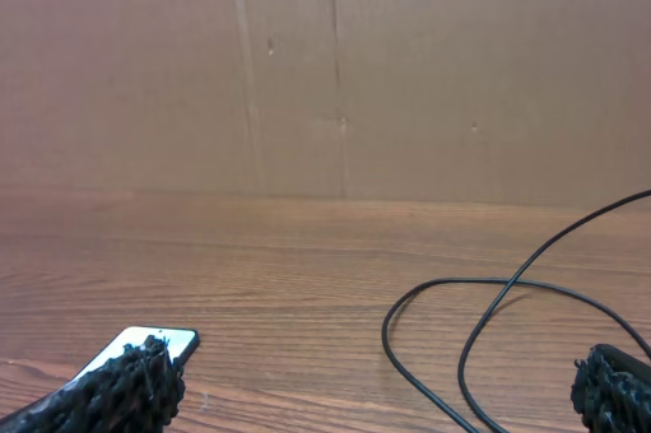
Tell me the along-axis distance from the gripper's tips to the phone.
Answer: Approx. 20.9 cm
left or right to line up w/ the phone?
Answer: Left
